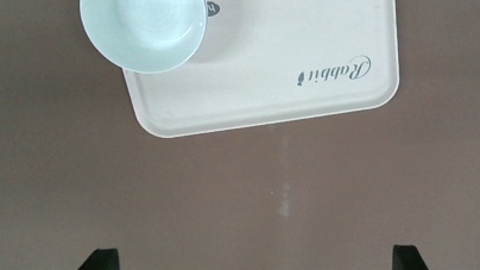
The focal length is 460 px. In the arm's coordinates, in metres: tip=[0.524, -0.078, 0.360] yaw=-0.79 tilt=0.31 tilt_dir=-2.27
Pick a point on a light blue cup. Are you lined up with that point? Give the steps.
Light blue cup: at (143, 4)
Where the gripper would land: (266, 10)
Offset right in the image ≈ -0.127 m
Offset up in the image ≈ 0.016 m
Image right, in the arm's axes = (cos(yaw), sin(yaw)) = (cos(-0.79), sin(-0.79)) = (0.704, -0.710)
Image up, in the arm's axes = (-sin(yaw), cos(yaw)) = (0.710, 0.704)
Move = offset right × image right + offset up × image up = -0.127 × (0.704, -0.710) + 0.016 × (0.710, 0.704) = (-0.078, 0.101) m
Goal = tip + move = (0.524, -0.078) + (-0.078, 0.101) = (0.446, 0.023) m
Distance to move = √((-0.078)² + 0.101²) = 0.128 m
Lined up (within 0.02 m)? 0.128 ≥ 0.02, so no
